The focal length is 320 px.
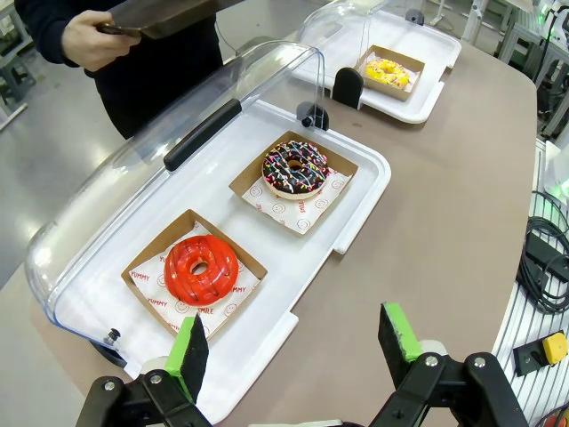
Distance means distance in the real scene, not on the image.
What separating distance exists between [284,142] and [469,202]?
0.316m

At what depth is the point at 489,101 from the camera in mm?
607

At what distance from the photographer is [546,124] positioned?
1699 millimetres

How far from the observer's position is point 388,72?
590mm

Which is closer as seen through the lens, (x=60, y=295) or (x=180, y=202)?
(x=60, y=295)

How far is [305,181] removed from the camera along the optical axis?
43.8cm

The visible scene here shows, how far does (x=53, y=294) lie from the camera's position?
0.716 feet

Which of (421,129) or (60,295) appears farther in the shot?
(421,129)

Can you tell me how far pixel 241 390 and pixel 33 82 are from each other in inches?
137.10

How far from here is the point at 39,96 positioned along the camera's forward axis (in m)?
2.133

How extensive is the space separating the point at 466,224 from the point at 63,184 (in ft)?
6.588

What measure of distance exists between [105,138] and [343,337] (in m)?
1.986

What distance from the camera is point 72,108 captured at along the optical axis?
1.985 m

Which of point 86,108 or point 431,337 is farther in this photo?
point 86,108

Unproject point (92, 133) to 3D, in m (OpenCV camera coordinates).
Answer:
(-1.264, -0.557, 1.825)

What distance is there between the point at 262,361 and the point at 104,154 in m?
1.838

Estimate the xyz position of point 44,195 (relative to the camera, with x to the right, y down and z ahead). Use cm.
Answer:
(-146.8, -14.0, 158.5)

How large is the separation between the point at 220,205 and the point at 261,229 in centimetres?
7.3

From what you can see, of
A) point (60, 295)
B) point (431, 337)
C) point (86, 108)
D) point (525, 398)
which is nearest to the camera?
point (60, 295)

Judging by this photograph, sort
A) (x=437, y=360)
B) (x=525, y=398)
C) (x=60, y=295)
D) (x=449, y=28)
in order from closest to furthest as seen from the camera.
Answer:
(x=437, y=360) < (x=60, y=295) < (x=525, y=398) < (x=449, y=28)

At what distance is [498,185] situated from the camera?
0.485 metres

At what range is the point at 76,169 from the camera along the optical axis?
167.6 cm

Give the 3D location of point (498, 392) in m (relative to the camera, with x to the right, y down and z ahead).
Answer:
(0.064, 0.052, 0.070)
